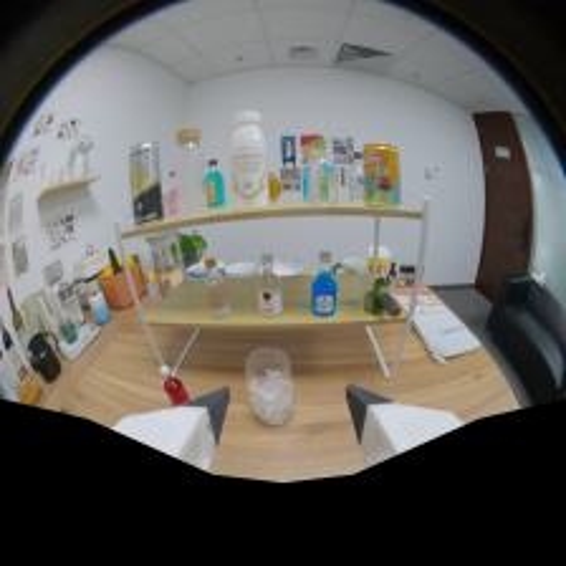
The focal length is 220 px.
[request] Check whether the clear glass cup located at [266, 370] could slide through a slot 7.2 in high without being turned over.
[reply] yes
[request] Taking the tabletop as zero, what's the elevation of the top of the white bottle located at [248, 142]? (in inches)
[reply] 18.3
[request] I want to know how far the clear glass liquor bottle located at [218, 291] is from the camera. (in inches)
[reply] 13.3
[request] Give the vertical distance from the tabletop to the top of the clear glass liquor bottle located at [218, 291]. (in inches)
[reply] 9.8
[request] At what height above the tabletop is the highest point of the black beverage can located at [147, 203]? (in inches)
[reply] 18.0
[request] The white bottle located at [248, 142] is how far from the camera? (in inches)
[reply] 9.6
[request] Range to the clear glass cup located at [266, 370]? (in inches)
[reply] 13.3
